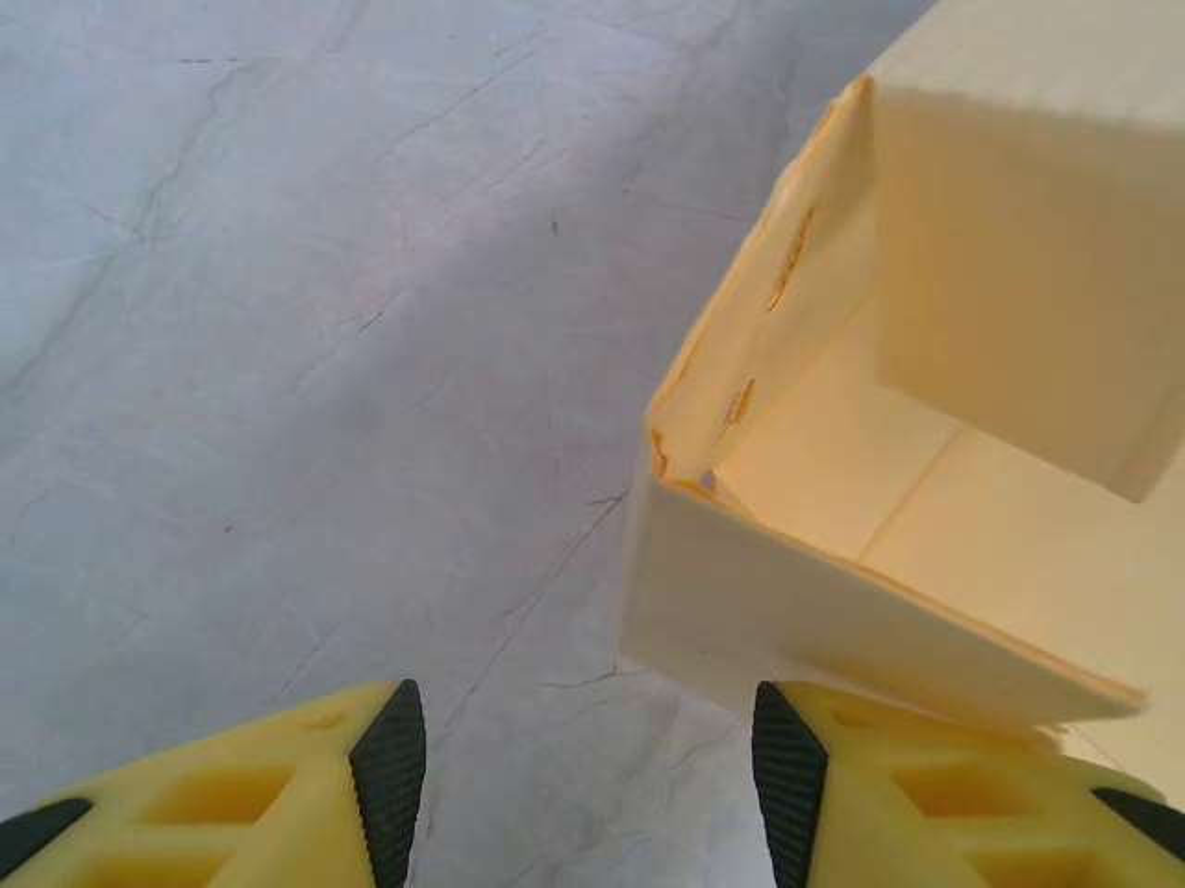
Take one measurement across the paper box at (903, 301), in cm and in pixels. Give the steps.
Actual size: about 7.0 cm
Endpoints: (903, 37), (903, 700)
Apparent size = 700 - 37 = 663 px
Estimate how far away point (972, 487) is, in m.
0.171
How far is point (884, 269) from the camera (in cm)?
8.6
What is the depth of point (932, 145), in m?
0.070
